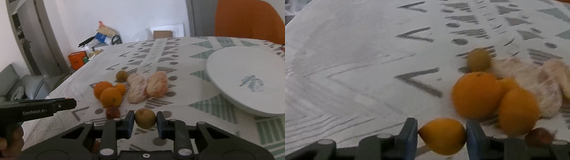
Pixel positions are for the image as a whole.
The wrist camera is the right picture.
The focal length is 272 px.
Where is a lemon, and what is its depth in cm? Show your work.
Position in the image: (442, 135)
Endpoints: (434, 120), (456, 153)
Span in pixels = √((456 − 434)² + (153 − 120)²) = 40 px
Real span ≈ 2.1 cm
Distance = focal length × real span / span in pixels = 272 × 2.1 / 40 = 14.3 cm
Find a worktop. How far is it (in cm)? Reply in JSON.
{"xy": [330, 51], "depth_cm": 26.8}
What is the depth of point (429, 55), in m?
0.288
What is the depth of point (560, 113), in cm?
24.8
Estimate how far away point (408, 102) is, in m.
0.228
